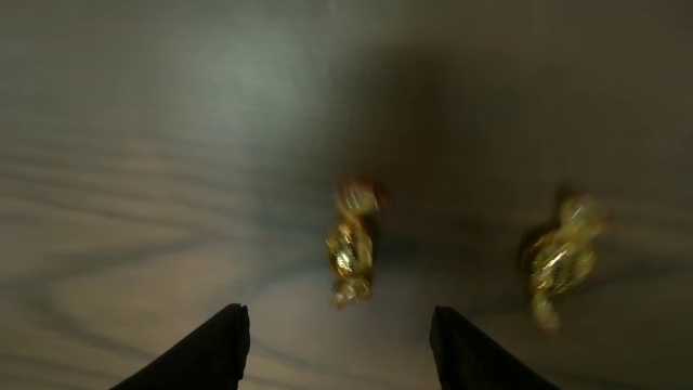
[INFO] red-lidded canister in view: No
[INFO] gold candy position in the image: (352, 244)
